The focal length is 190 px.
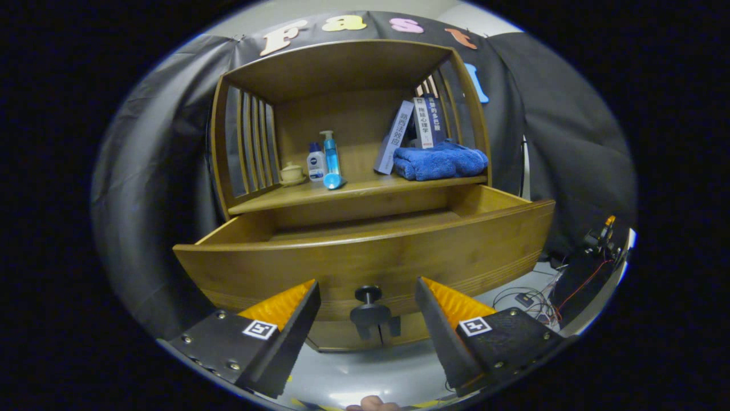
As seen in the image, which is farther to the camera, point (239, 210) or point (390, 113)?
point (390, 113)

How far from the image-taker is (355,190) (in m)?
0.30

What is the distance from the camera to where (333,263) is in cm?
14.3

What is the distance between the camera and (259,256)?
0.14 metres

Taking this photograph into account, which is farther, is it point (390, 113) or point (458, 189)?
point (390, 113)

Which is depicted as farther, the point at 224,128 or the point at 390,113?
the point at 390,113

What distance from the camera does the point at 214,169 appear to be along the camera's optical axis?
25.2 cm

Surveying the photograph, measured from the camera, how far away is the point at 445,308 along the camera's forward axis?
0.10 metres

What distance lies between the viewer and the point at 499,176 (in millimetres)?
745

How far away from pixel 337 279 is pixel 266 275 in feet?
0.22

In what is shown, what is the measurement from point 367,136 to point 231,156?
1.889ft

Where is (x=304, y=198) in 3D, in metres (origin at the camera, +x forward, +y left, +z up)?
(0.295, 0.108, 0.028)

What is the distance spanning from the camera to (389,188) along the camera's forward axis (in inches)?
11.83

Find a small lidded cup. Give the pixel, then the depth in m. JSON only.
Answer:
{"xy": [291, 173], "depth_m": 0.516}

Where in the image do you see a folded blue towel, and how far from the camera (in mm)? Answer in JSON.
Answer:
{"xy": [438, 161], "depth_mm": 296}

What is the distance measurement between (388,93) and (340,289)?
2.340 feet

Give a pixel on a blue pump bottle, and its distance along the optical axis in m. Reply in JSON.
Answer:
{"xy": [330, 154], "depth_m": 0.537}

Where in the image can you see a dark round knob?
[369,311]

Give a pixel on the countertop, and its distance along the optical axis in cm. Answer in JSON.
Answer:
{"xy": [365, 190], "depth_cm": 29.6}

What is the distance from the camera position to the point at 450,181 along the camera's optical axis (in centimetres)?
30.4

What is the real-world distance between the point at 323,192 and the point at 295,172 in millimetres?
260

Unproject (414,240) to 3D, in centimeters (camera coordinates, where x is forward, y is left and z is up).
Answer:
(14.1, -3.5, -2.4)
